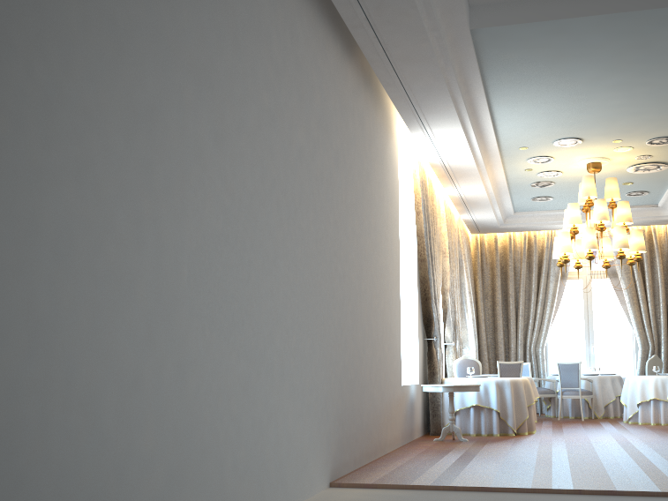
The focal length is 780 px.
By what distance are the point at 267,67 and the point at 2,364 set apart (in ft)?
11.2

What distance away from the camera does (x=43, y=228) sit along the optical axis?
122 inches

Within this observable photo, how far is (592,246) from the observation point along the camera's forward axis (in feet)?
38.7

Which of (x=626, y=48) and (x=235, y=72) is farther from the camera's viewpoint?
(x=626, y=48)

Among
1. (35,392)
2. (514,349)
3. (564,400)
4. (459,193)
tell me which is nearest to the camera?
(35,392)

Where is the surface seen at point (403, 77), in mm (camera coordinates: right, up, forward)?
(742, 1840, 8354)

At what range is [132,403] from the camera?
3.66 m

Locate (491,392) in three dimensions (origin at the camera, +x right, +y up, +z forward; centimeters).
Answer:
(232, -209, 1143)

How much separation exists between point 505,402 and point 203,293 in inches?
314

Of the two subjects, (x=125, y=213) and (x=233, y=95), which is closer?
(x=125, y=213)

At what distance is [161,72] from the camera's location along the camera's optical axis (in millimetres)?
4102

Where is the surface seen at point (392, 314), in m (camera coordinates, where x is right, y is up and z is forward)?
(0.72, -0.80, 9.69)

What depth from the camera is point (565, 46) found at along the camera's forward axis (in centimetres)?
820

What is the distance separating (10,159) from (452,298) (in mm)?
11865

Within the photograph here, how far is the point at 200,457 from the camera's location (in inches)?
170

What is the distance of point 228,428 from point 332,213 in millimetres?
2932

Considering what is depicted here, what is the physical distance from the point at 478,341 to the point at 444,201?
4.59 m

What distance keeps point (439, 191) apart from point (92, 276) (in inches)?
432

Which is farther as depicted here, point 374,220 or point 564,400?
point 564,400

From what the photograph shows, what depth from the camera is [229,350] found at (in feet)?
15.7

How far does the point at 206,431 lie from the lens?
14.5ft

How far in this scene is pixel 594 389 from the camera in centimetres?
1519

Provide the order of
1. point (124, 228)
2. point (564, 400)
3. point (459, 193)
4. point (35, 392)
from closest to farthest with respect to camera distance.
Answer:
point (35, 392)
point (124, 228)
point (459, 193)
point (564, 400)
